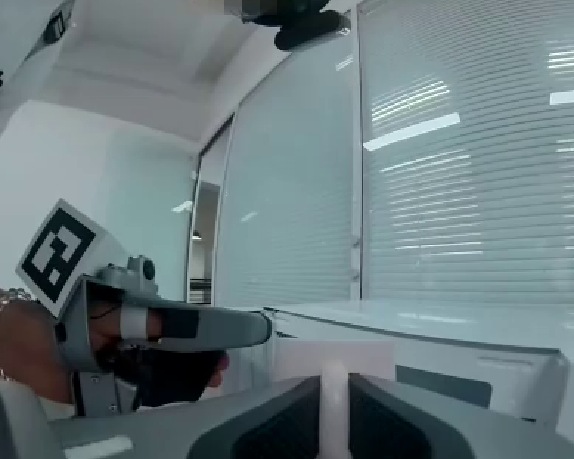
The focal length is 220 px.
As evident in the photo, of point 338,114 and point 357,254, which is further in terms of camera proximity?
point 338,114

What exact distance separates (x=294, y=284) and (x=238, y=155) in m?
1.12

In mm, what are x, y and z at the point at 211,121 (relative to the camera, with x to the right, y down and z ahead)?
(-857, -1196, 2483)

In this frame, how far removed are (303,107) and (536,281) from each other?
1.16 meters

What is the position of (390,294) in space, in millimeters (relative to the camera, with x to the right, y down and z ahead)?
(277, 172, 540)

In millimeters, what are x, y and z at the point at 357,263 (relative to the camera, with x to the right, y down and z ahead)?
(205, 97, 623)

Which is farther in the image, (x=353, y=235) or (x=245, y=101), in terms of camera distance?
(x=245, y=101)

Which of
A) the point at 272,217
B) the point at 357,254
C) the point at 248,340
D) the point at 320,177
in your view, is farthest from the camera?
the point at 272,217

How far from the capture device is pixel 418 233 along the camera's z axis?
520mm

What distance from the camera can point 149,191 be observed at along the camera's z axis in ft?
8.01

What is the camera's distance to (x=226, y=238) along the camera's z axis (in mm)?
1521

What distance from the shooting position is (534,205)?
0.999 ft

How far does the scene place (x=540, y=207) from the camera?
29.4 centimetres

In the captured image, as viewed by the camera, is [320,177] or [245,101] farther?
[245,101]

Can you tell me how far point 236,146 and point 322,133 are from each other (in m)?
0.96

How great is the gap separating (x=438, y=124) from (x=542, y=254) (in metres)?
0.44

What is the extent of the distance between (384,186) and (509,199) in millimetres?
347

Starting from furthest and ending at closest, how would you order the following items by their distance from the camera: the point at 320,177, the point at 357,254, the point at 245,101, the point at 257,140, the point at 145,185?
the point at 145,185 > the point at 245,101 > the point at 257,140 > the point at 320,177 > the point at 357,254

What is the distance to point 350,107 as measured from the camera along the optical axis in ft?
2.68

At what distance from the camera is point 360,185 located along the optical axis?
2.250 ft

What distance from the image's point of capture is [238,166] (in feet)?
5.21

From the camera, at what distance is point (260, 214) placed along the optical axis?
3.916 feet

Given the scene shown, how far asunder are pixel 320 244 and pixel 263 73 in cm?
156.2
